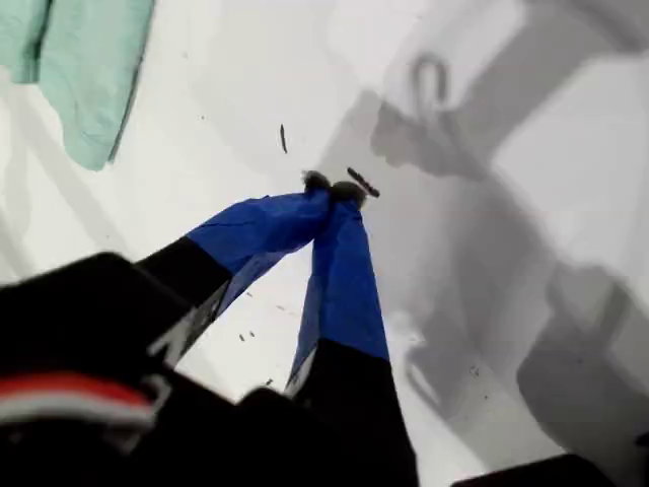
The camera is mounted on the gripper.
Between the surface at (395, 135) and the surface at (235, 369), what's the distance, in inches?
I'd say 7.2 inches.
Between the surface at (615, 73) and the surface at (548, 113), what's the distance, in inches?
I'd say 0.7 inches.
Between the surface at (493, 223) and the surface at (386, 158), what's the distance, in inches?
I'd say 1.8 inches.
Less than 12 inches from the camera: is that where the surface at (487, 307) is?
Yes
